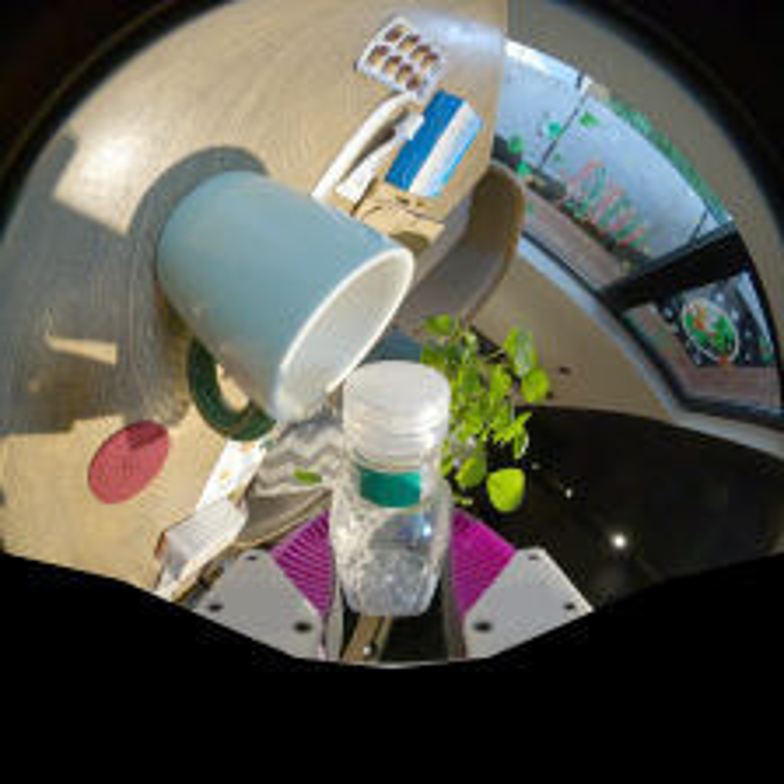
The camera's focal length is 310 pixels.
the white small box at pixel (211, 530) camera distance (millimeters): 341
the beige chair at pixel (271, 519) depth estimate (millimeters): 1217
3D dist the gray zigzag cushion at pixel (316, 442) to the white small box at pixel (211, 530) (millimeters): 835
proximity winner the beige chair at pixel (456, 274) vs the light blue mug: light blue mug
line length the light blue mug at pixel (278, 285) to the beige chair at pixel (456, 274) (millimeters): 1379
